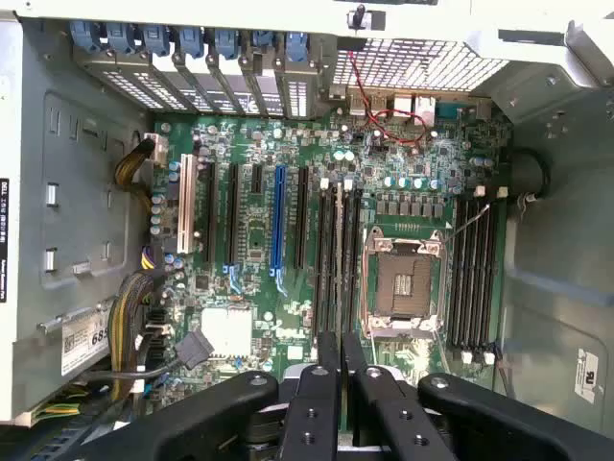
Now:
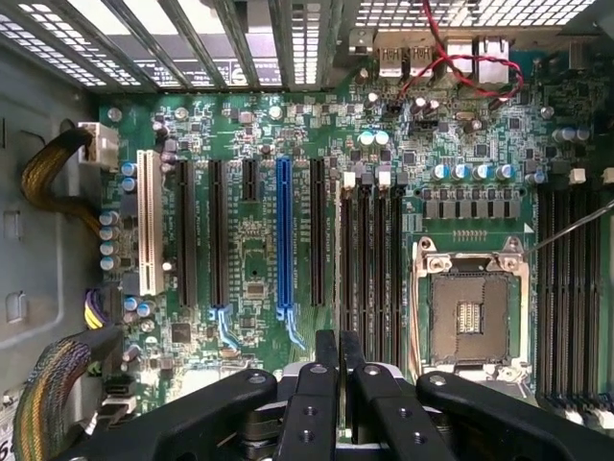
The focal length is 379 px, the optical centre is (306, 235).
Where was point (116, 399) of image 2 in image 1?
[155, 324]
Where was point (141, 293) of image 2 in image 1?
[178, 251]
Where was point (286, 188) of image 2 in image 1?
[281, 186]
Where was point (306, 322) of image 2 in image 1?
[290, 280]
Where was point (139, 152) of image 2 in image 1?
[182, 155]
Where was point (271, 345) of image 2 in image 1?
[265, 295]
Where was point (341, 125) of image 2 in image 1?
[322, 145]
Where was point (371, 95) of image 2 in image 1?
[343, 127]
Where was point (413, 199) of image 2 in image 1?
[369, 199]
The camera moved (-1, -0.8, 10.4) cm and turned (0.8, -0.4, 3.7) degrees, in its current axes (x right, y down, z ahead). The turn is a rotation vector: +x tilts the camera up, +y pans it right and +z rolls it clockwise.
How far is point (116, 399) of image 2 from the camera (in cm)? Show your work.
Same point in image 1: (155, 324)
Lens distortion: small
With the camera's turn undone = (155, 324) rotated by (-0.8, 0.4, -3.7) degrees = (164, 339)
Disparity in y = 339 − 399 = -60 px
Pixels from centre = 339 − 235 = 104 px
Depth = (focal length × move down − pixels from centre × move ahead) ÷ disparity = (379 × (-0.8) − 104 × 10.4) ÷ (-60) = (-303.2 − 1081.6) ÷ (-60) = -1384.8 ÷ (-60) = 23.1 cm
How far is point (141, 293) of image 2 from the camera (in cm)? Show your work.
Same point in image 1: (178, 251)
Lens distortion: small
With the camera's turn undone = (178, 251) rotated by (-0.8, 0.4, -3.7) degrees = (182, 264)
Disparity in x = 182 − 141 = 41 px
Pixels from centre = 182 − 306 = -124 px
Depth = (focal length × move right − pixels from centre × move ahead) ÷ disparity = (379 × (-1) − (-124) × 10.4) ÷ 41 = (-379 − (-1289.6)) ÷ 41 = 910.6 ÷ 41 = 22.2 cm
